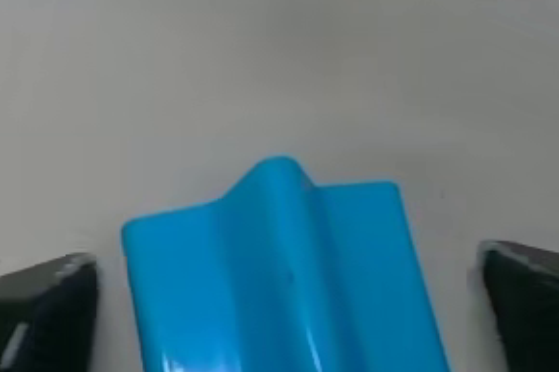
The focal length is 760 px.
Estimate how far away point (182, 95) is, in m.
0.12
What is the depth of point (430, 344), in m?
0.08
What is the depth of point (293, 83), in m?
0.12
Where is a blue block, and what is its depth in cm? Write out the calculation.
Position in the image: (282, 311)
Endpoints: (140, 346), (423, 276)
Span in the image = √((423 − 140)² + (346 − 276)²) = 292 px
Real span ≈ 3.3 cm
Depth = focal length × real span / span in the image = 760 × 3.3 / 292 = 8.6 cm
